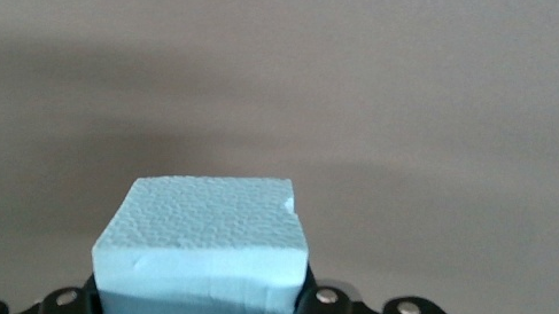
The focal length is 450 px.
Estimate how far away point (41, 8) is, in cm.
25.4
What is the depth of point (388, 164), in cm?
28.5
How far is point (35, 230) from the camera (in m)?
0.295
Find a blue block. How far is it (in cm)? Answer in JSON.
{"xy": [200, 257], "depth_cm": 11.1}
